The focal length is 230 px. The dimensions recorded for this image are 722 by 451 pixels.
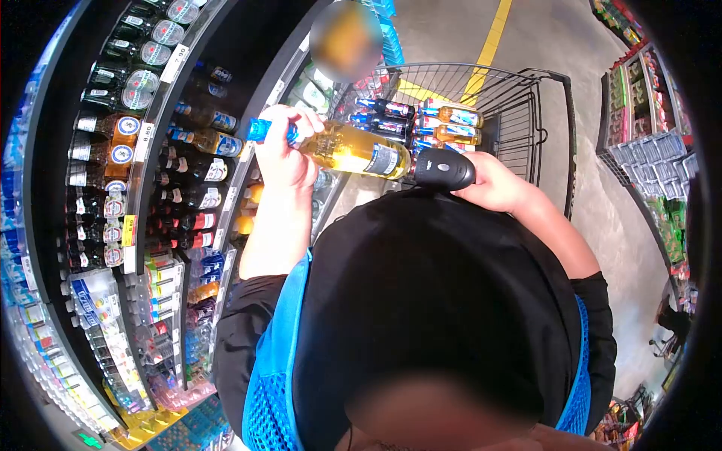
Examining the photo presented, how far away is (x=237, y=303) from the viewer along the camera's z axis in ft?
0.902

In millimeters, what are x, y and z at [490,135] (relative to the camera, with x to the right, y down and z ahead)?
(529, -364, 708)

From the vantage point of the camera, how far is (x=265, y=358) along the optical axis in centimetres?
18.8

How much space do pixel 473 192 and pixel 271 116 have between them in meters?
0.290

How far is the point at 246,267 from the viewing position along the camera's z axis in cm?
36.2

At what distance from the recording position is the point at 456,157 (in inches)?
11.50

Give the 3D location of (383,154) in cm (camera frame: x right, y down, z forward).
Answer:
(4.9, -12.0, 34.5)

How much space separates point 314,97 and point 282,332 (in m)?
0.913

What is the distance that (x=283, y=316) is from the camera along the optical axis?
22.8 centimetres

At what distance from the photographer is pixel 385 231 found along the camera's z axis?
291 millimetres

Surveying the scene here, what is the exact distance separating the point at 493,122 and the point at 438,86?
3.737 feet

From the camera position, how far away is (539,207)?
0.844 feet

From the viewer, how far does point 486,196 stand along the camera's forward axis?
0.287 m

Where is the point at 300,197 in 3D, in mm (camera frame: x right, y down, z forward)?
(-73, -48, 320)

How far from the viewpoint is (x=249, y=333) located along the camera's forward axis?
0.216 m
